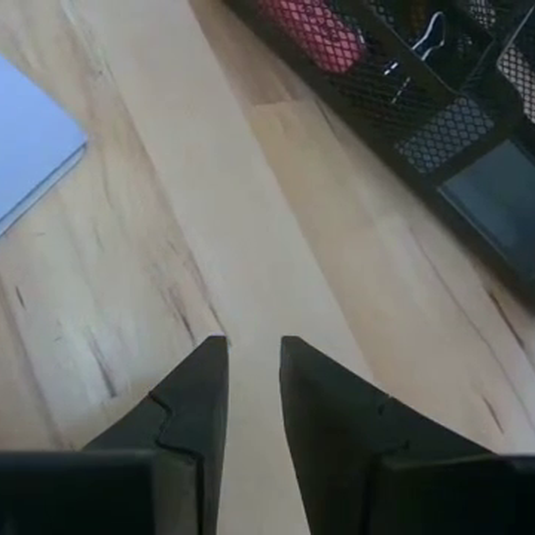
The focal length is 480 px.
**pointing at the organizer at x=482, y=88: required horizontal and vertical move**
Right 9 cm; up 6 cm

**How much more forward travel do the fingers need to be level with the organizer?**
8 cm

